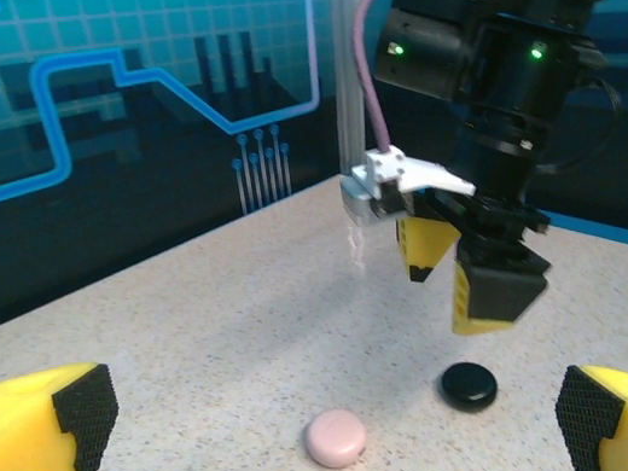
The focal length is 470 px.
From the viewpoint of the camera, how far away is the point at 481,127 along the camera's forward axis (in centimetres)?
30.3

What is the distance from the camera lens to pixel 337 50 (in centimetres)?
90.2

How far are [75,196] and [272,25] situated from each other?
42.2 cm

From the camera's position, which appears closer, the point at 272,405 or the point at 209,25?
the point at 272,405

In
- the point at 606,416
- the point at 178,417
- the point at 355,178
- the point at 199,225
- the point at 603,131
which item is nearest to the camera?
the point at 606,416

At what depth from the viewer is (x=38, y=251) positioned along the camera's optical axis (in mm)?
622

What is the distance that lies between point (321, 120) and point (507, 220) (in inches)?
27.16

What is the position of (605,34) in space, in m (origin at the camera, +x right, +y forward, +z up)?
(0.398, 0.612, 0.274)

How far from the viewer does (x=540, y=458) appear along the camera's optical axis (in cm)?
36.1

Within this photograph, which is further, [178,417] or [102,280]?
[102,280]

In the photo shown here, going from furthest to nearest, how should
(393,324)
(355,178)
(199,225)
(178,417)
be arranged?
(199,225) → (393,324) → (178,417) → (355,178)

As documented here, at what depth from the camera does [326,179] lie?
0.99m

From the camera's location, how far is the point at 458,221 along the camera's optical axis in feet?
0.99

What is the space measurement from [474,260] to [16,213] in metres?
0.56

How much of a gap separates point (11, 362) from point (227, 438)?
11.11 inches

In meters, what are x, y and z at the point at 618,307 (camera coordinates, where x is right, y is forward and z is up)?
(0.340, 0.512, -0.080)

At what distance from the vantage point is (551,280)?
0.57m

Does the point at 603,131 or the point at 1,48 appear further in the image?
the point at 603,131

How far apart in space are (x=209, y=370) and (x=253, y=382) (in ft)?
0.17

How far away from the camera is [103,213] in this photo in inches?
26.41

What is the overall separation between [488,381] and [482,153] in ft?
0.70

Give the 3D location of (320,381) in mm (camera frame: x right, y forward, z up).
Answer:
(7, 457, -139)

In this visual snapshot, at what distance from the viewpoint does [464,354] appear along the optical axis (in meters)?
0.47
